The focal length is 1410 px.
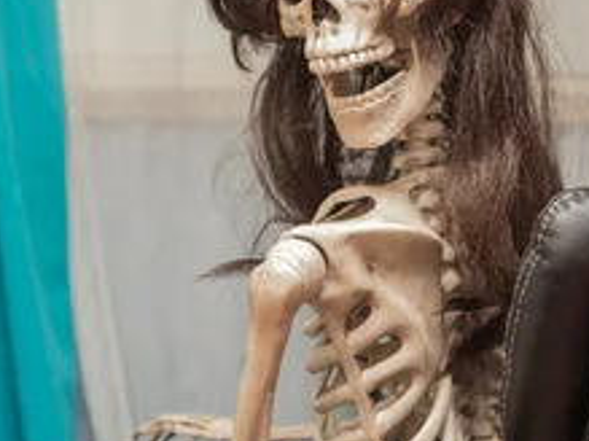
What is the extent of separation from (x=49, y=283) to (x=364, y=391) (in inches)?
36.6

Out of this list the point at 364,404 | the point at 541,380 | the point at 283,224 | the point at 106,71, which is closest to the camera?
the point at 541,380

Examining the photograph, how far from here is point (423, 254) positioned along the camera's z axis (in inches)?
53.2

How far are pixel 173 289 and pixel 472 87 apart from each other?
93 cm

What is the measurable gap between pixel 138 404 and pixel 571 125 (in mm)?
841

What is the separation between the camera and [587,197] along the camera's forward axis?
0.87m

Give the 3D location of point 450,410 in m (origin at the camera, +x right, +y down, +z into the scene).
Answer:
(0.15, 0.18, 1.38)

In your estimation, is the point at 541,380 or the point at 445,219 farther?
the point at 445,219

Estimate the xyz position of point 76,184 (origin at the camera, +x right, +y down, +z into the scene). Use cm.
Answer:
(-33, -6, 218)

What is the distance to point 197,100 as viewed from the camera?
2246 mm

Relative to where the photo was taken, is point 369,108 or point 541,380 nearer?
point 541,380

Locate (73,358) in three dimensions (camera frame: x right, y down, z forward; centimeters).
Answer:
(-34, 21, 216)

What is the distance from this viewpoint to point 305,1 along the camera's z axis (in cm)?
141

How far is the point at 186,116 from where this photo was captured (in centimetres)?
224

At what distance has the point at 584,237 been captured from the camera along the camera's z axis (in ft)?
2.77

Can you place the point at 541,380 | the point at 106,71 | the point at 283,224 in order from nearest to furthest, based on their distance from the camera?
the point at 541,380, the point at 283,224, the point at 106,71

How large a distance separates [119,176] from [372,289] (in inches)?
38.8

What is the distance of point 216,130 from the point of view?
2258 millimetres

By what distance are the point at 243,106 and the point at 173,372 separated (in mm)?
437

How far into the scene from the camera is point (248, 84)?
2.25 m

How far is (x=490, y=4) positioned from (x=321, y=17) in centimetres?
18

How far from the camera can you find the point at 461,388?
1423mm

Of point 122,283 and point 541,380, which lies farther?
point 122,283
